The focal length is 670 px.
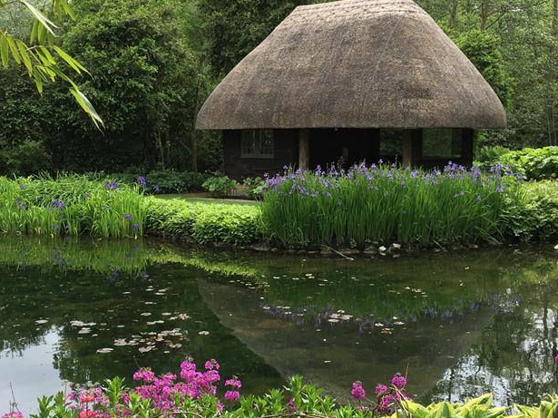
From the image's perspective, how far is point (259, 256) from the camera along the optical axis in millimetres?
10336

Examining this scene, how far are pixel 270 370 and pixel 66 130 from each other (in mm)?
15063

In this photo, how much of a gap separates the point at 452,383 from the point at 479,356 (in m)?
0.78

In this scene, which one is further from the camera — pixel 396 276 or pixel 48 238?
pixel 48 238

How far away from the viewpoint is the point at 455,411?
2909mm

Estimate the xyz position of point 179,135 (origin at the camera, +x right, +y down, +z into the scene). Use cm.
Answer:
(-329, -242, 2212)

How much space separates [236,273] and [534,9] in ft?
73.1

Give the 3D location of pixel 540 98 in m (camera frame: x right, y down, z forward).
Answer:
(10.11, -4.29, 26.37)

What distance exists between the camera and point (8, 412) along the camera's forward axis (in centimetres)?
424

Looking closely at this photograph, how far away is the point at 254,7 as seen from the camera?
1950 centimetres

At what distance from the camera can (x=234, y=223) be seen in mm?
11186

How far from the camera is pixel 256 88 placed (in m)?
15.9

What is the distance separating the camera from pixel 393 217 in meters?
10.3

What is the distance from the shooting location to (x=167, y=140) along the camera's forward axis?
2112 centimetres

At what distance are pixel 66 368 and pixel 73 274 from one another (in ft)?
12.8

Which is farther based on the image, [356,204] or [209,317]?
[356,204]

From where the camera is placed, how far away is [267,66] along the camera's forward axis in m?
16.2

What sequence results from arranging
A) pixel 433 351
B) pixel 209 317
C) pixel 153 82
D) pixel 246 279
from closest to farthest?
pixel 433 351
pixel 209 317
pixel 246 279
pixel 153 82

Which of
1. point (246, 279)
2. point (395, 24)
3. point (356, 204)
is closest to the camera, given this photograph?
point (246, 279)

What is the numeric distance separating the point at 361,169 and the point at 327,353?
22.5 ft

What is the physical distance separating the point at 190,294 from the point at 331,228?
3.34 m

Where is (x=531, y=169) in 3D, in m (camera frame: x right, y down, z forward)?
(6.56, -1.04, 17.73)
